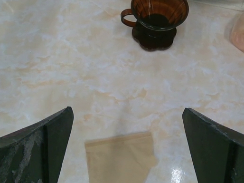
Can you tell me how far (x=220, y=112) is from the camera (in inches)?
13.38

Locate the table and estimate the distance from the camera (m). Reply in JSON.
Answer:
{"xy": [42, 56], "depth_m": 0.389}

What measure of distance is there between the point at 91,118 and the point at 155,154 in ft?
0.429

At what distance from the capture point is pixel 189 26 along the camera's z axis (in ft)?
1.352

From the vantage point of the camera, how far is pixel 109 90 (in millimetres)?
360

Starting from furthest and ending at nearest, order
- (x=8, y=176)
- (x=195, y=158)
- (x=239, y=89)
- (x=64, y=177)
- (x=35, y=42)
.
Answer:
(x=35, y=42), (x=239, y=89), (x=64, y=177), (x=195, y=158), (x=8, y=176)

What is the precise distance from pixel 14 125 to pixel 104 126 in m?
0.160

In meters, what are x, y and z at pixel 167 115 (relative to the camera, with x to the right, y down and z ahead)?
(0.083, 0.044, 0.341)

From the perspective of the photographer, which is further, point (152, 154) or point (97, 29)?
point (97, 29)

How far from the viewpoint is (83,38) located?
405mm

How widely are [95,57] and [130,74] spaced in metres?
0.082

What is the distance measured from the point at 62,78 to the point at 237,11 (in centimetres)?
43.4

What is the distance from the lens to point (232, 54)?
38.5 centimetres

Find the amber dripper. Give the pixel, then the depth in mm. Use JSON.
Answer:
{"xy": [158, 14], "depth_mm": 383}

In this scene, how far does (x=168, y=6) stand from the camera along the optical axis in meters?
0.365

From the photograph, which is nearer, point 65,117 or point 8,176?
point 8,176

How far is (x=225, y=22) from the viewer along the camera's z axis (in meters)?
0.415

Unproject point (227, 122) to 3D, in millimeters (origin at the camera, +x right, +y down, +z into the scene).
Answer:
(195, 57, 333)

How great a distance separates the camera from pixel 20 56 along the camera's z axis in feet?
1.282
